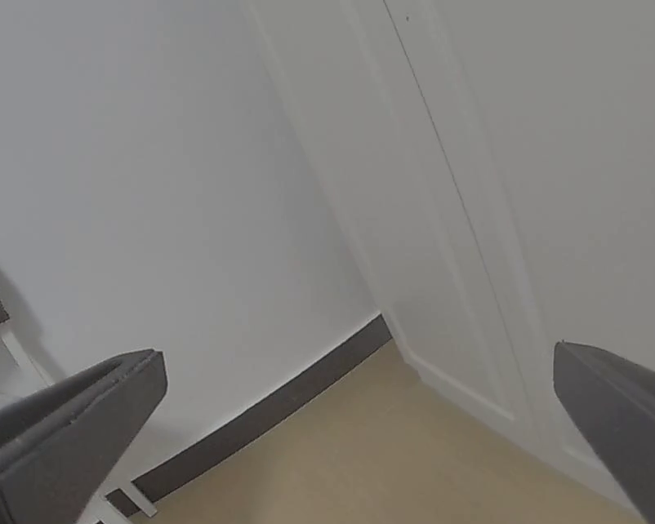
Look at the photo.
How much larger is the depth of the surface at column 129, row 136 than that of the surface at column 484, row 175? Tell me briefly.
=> The surface at column 129, row 136 is farther by 16.5 inches.
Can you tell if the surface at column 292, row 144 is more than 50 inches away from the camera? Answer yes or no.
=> No.
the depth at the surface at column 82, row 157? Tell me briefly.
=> Maybe 30.8 inches.
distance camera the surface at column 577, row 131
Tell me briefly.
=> I'd estimate 10.8 inches.
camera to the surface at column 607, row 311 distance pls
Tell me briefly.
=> Roughly 14.2 inches from the viewpoint.
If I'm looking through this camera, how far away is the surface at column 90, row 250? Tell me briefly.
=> About 33.0 inches.
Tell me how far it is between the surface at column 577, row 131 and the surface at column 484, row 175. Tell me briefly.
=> It comes to 4.9 inches.
